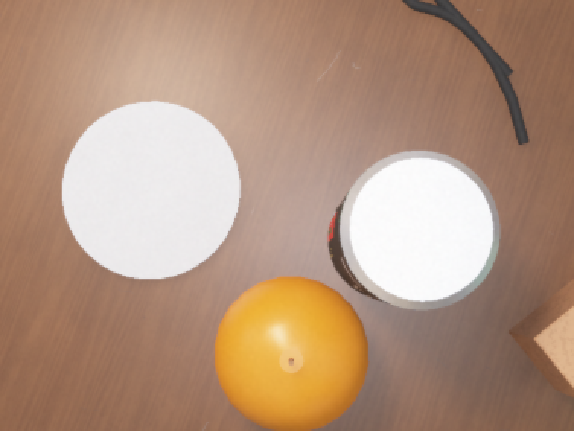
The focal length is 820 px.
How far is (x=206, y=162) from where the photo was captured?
0.46 m

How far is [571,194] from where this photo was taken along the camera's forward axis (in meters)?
0.46

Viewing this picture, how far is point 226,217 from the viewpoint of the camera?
458mm

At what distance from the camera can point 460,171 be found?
0.34m

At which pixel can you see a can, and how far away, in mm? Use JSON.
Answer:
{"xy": [416, 232], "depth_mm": 338}

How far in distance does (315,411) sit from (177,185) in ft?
0.49

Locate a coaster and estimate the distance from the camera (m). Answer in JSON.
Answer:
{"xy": [151, 191], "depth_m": 0.459}

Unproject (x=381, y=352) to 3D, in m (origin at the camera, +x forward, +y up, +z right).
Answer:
(0.456, -0.075, 0.052)

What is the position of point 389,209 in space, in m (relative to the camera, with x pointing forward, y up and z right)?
(0.339, 0.003, 0.042)

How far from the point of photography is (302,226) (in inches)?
18.15

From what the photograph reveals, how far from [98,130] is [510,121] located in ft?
0.76

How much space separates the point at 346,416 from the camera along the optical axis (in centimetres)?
45.4

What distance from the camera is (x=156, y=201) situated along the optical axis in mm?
458

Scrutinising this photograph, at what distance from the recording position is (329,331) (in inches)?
15.40
